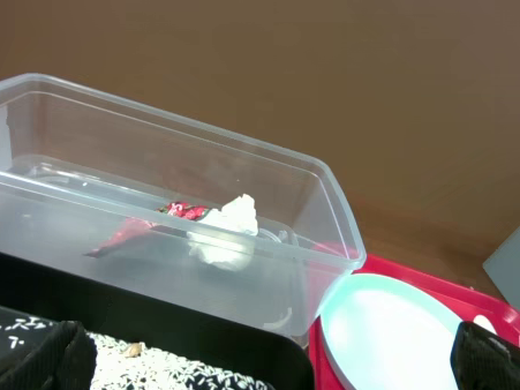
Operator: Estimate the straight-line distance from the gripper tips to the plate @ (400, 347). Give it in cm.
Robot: approx 30.9 cm
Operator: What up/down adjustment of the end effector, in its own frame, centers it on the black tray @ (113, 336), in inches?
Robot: The gripper should go 5.0 in down.
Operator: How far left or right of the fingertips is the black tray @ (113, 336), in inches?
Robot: Approximately 4.5 in to the left.
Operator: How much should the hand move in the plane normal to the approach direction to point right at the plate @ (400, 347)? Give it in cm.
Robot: You'd move 12.2 cm to the right and 20.8 cm down.
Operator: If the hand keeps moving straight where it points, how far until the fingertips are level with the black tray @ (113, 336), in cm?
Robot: Estimated 12.8 cm.
